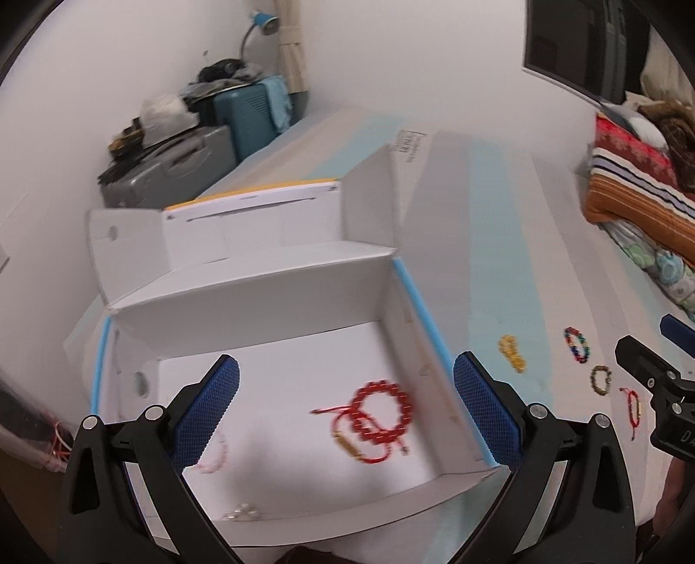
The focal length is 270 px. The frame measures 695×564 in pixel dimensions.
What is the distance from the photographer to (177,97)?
1.842ft

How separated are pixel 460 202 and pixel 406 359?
1.614 ft

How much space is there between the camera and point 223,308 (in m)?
0.268

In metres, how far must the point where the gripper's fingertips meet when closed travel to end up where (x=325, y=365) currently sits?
0.199

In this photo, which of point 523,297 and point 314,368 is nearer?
point 314,368

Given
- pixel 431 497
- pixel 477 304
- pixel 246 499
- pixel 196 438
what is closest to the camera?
pixel 196 438

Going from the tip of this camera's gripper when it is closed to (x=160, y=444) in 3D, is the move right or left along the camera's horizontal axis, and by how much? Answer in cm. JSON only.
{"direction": "left", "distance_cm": 5.0}

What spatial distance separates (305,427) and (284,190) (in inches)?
14.96

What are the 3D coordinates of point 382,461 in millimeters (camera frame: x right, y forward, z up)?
(40, 239, -188)

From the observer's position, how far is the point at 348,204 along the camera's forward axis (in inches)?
17.83

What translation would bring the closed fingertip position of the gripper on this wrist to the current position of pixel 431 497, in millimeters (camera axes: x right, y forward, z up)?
(68, 22, -131)

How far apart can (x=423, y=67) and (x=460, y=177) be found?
0.584 meters

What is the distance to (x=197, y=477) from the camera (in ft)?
0.692

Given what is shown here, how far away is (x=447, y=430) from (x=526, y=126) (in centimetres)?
121.7

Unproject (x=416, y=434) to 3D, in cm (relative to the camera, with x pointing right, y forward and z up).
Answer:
(8.0, 25.7, -16.6)

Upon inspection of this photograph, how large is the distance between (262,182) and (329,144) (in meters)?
0.322

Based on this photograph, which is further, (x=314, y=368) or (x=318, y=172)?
(x=318, y=172)

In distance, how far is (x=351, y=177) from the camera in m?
0.407

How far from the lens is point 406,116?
98.9 centimetres

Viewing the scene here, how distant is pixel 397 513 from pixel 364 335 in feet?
0.752

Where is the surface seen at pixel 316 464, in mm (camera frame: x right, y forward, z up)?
(-31, 237, -190)

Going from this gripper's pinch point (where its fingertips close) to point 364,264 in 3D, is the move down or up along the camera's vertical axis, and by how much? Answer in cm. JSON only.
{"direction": "up", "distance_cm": 5.7}

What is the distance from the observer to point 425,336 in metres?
0.229

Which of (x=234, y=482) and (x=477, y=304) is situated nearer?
(x=234, y=482)

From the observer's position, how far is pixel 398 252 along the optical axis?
281mm

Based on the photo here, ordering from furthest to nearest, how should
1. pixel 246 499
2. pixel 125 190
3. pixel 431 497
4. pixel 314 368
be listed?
pixel 125 190, pixel 314 368, pixel 246 499, pixel 431 497

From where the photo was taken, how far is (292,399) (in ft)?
0.941
